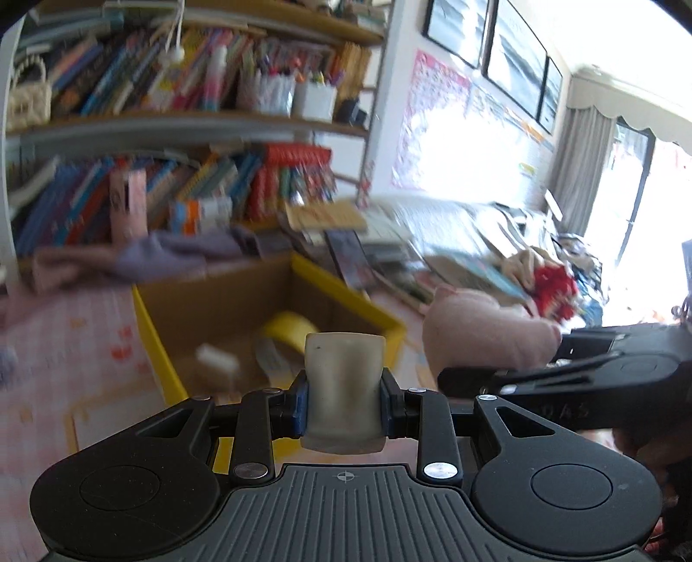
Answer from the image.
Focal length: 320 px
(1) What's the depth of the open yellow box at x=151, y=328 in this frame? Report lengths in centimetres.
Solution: about 26.1 cm
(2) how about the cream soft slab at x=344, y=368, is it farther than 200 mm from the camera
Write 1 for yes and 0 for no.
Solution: 0
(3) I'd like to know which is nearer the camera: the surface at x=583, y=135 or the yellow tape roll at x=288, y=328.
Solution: the yellow tape roll at x=288, y=328
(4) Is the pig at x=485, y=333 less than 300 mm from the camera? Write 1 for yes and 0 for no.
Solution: 1
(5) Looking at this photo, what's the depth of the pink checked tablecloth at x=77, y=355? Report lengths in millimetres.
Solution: about 341 mm
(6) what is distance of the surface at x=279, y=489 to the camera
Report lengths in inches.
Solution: about 2.1 in
